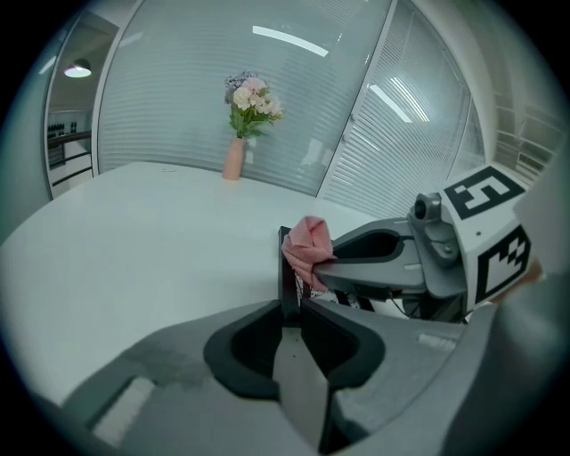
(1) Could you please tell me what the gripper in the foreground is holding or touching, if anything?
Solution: A long, dark object
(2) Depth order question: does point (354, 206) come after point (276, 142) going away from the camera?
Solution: yes
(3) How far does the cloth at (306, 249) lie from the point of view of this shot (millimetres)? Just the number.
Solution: 127
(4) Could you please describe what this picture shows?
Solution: A gripper in the foreground and a second gripper with a pink cloth meet over a white table, with a vase of flowers near a glass partition behind them.
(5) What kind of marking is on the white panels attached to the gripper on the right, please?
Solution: The white panels have black-and-white, blocky square markers on them.
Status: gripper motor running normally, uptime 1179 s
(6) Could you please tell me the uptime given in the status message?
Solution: The uptime given is 1179 s.
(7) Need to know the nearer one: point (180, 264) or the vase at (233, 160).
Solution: point (180, 264)
